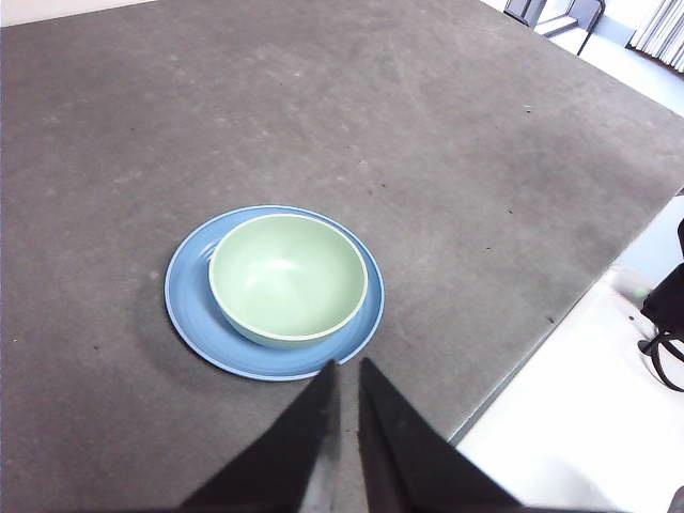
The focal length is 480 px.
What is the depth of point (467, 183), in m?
0.636
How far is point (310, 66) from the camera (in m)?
0.747
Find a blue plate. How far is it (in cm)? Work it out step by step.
Pixel: (200, 323)
Edges: (165, 292), (383, 292)
Size in the image = 383 - 165 = 218 px
Actual size: about 20.2 cm
Depth = focal length * actual size / size in the image = 480 * 20.2 / 218 = 44.5 cm
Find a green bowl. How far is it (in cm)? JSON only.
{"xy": [289, 277], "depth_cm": 47.8}
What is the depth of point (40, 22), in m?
0.688
